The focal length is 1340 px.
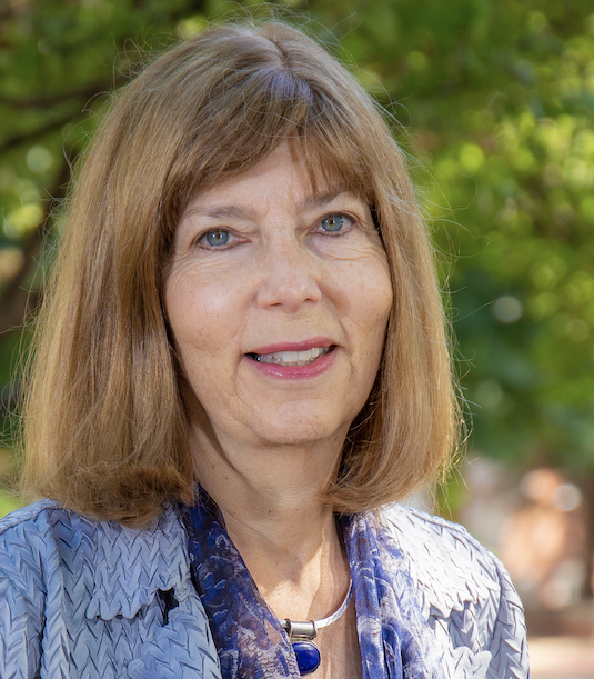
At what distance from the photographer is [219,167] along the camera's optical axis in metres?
1.85

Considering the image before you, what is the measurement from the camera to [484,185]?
487 centimetres

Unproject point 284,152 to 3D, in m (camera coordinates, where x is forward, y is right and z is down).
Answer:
(1.89, -0.02, -0.26)

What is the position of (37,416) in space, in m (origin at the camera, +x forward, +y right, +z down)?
(2.01, -0.39, 0.12)

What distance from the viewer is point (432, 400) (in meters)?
2.17

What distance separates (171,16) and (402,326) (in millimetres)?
2456

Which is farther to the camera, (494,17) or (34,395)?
(494,17)

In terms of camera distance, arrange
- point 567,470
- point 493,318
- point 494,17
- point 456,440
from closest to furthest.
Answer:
point 456,440 → point 494,17 → point 493,318 → point 567,470

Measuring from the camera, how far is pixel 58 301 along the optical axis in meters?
1.97

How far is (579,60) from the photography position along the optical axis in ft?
16.7

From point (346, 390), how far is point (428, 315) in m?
0.26

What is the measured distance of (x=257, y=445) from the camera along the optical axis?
1910 mm

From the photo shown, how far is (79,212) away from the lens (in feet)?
6.36

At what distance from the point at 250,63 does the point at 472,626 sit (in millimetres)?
927

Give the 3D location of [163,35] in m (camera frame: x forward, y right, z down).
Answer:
(3.80, -0.37, -0.85)

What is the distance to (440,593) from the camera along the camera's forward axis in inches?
82.4

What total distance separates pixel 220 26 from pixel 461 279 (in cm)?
928

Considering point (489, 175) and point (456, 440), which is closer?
point (456, 440)

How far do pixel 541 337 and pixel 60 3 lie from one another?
16.5ft

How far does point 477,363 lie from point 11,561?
10.6 meters

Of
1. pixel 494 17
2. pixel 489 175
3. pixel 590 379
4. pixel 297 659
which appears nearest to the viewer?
pixel 297 659

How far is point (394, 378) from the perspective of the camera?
6.87 ft

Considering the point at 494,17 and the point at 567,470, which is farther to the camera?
the point at 567,470
